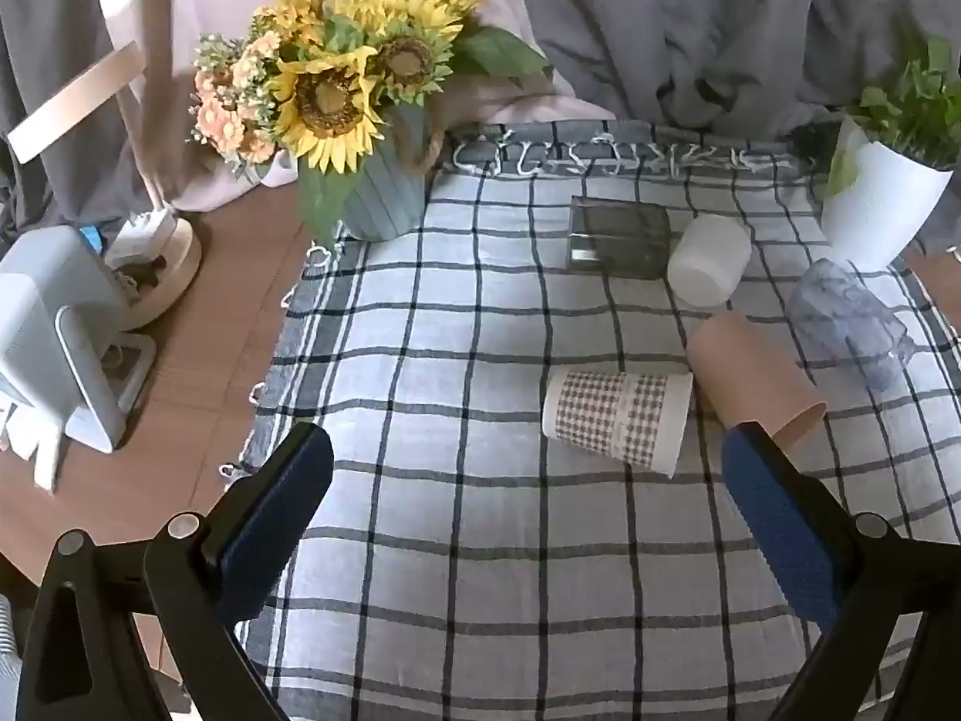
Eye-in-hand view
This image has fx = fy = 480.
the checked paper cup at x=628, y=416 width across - 5.5cm.
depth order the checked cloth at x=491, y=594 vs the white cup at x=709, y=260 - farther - The white cup.
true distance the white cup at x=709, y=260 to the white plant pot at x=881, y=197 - 21.6cm.
